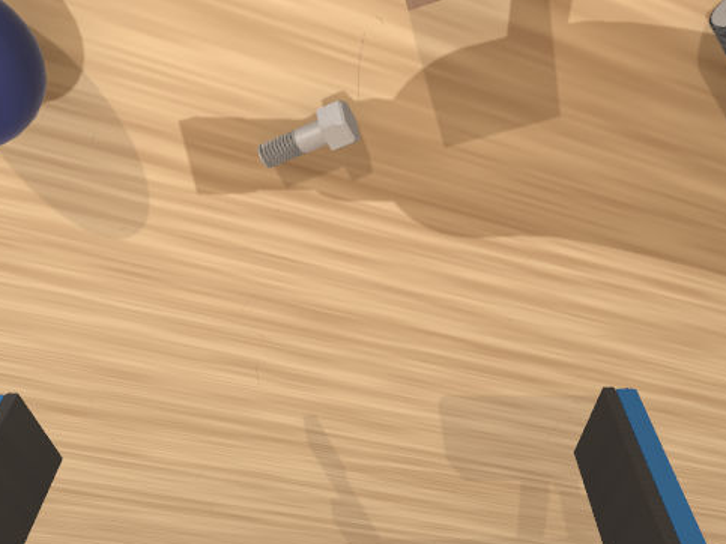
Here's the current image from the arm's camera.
Check: the spot at (372, 11) nearer than 11cm to camera?
Answer: No.
Need the farther of the bolt located at (326, 129) and the spot at (390, 382) from the camera. Answer in a sentence.
Answer: Seen from the camera, of the bolt located at (326, 129) and the spot at (390, 382) the further one is the spot at (390, 382).
From the viewpoint of this shot, is the spot at (130, 131) under 7cm away?
Answer: No.
the spot at (238, 508) further than 72cm from cam
Answer: No.
what is distance between the spot at (302, 68) and the bolt located at (326, 129)
[centimeters] Answer in a sentence.
Answer: The real-world distance between the spot at (302, 68) and the bolt located at (326, 129) is approximately 1.9cm.
Give me the depth of the spot at (57, 199). [centimeters] Tell me briefly.
Answer: The camera is separated from the spot at (57, 199) by 18.9cm.
What depth does the camera see the spot at (302, 68) at? [centimeters] Answer in a sentence.
Answer: The distance between the lens and the spot at (302, 68) is 15.4cm.
